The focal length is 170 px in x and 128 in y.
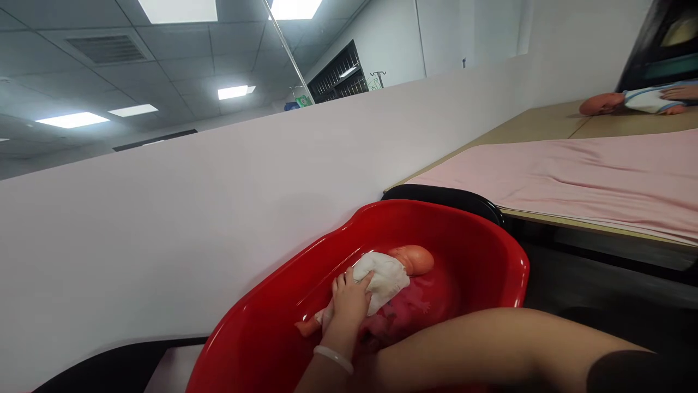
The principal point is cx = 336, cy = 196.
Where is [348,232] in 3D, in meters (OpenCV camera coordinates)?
(0.042, 0.175, 0.632)

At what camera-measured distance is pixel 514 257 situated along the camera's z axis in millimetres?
365

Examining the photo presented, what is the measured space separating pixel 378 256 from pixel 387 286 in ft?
0.334

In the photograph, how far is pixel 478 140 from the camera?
1.048 m

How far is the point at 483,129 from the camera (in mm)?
1036

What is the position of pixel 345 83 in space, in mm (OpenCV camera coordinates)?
(132, -2305, 2694)

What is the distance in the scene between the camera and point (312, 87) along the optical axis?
3.243 metres

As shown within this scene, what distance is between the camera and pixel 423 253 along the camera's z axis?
53.8cm

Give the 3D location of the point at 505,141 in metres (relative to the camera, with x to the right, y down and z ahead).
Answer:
(1.081, -0.470, 1.123)

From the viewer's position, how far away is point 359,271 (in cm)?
48.0

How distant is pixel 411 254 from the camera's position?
52.5cm

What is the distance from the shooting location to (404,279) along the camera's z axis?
501mm

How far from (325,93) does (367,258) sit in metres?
3.857

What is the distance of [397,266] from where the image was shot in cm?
50.2
